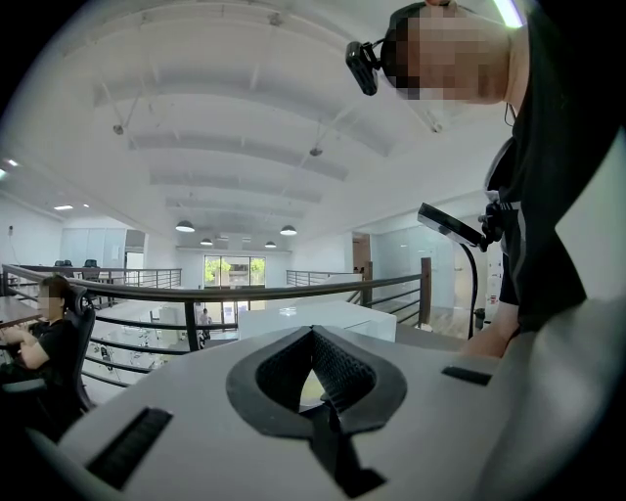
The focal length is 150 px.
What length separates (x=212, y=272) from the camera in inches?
222.57

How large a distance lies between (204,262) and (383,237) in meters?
7.268

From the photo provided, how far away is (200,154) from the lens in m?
2.652

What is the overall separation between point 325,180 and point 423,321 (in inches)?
167.17

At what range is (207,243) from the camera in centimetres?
543.7

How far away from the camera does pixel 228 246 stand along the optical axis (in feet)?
19.523

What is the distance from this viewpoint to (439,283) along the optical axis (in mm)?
3267

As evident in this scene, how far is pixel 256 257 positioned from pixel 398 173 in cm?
608.7

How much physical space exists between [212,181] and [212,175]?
0.186 metres

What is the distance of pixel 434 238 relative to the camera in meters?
3.467

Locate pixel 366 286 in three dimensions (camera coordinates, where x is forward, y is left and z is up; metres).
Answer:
(1.357, -0.526, -0.342)

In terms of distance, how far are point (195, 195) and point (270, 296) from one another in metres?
5.133

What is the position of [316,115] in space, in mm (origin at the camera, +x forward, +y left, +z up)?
(1949, -78, 2244)

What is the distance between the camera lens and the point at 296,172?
376.8cm

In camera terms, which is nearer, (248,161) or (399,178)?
(399,178)

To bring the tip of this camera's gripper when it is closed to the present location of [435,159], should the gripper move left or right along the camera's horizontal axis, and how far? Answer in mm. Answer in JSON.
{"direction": "right", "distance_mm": 2156}

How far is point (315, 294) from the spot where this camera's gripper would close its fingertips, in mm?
1086

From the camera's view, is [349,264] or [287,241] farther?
[287,241]

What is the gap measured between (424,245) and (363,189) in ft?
8.086

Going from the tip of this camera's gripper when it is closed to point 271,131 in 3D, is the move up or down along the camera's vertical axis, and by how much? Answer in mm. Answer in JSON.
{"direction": "up", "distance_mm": 2467}

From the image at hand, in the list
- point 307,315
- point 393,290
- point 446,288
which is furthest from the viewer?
point 393,290

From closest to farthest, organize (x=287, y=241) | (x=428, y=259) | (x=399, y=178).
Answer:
(x=428, y=259)
(x=399, y=178)
(x=287, y=241)

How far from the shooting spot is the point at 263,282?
257.74 inches

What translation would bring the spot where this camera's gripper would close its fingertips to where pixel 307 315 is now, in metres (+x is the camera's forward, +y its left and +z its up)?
(0.384, 0.022, -0.174)

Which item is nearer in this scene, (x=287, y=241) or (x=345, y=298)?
(x=345, y=298)

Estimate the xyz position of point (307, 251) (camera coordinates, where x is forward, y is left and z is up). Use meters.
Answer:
(6.366, 0.178, -0.049)

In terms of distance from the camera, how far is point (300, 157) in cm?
326.5
